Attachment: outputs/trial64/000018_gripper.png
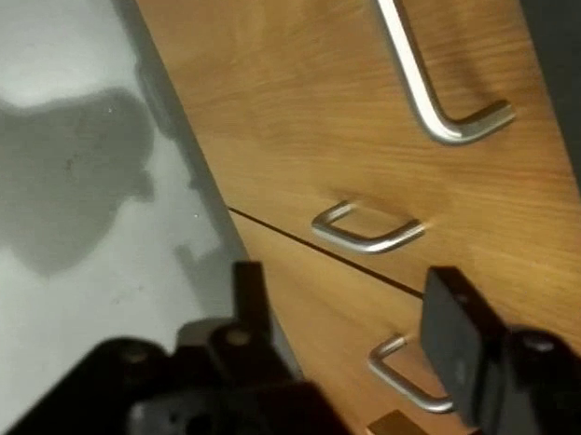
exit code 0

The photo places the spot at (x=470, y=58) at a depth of 28.5 centimetres.
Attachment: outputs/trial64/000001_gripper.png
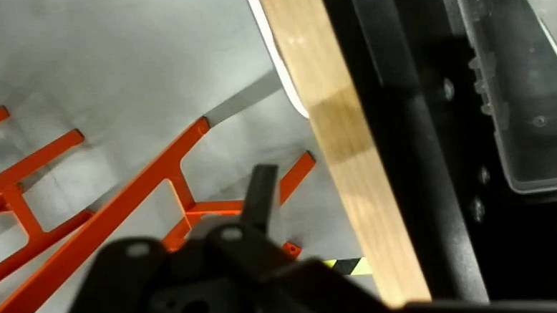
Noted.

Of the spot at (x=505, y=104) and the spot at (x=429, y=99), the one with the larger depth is the spot at (x=505, y=104).
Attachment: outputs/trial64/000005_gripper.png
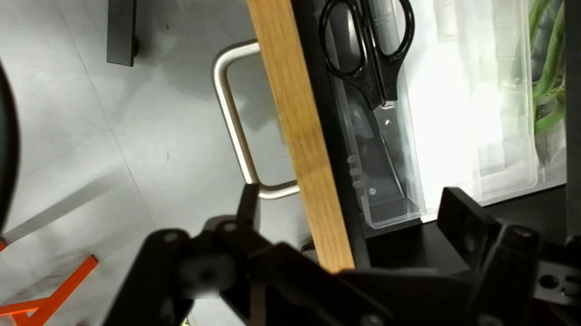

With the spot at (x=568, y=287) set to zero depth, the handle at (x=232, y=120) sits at 10.7 centimetres.
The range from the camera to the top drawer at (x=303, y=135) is 17.2 centimetres.
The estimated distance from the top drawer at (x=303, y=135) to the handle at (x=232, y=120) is 6.8 centimetres.
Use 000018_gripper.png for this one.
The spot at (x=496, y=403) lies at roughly 13.4 centimetres from the camera.
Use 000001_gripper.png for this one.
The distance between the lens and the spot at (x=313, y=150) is 117.9 centimetres.
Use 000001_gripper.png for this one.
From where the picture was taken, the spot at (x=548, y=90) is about 19.2 centimetres away.
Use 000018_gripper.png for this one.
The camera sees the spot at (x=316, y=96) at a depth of 45.6 centimetres.
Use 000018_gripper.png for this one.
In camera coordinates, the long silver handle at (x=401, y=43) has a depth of 24.1 centimetres.
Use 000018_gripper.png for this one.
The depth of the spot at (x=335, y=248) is 56.0 centimetres.
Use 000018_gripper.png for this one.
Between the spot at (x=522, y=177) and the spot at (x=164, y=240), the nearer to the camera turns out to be the spot at (x=522, y=177).
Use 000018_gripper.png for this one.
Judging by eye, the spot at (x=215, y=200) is 101.1 centimetres from the camera.
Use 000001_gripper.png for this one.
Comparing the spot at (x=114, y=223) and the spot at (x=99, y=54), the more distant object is the spot at (x=99, y=54).
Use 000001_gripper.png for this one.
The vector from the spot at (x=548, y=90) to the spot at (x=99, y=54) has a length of 127.2 centimetres.
